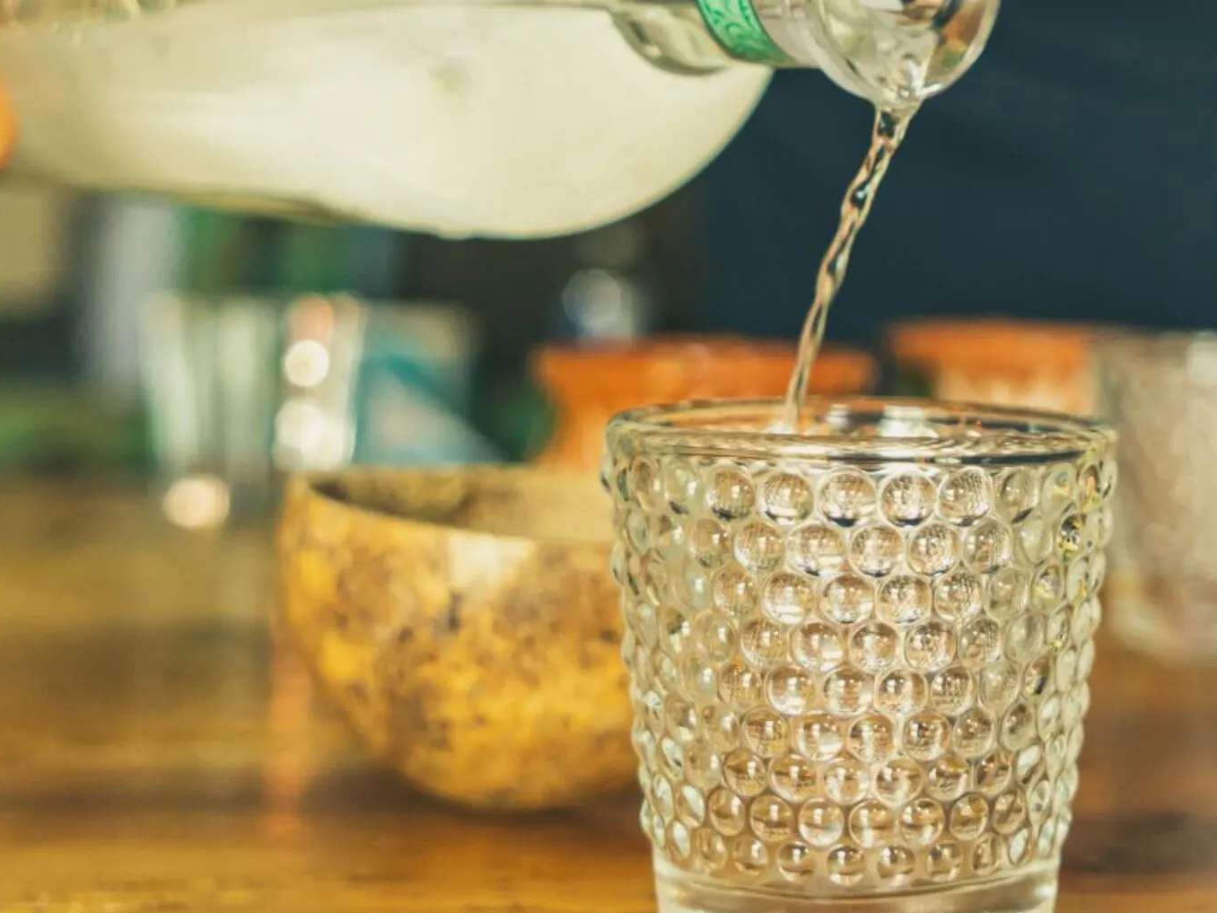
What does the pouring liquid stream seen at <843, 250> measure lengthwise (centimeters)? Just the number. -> 5.8
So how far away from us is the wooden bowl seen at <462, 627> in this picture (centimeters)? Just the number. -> 48.3
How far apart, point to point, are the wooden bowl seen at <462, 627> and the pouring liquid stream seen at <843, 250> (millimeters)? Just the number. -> 96
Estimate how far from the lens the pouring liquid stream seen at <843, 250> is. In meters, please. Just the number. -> 0.472
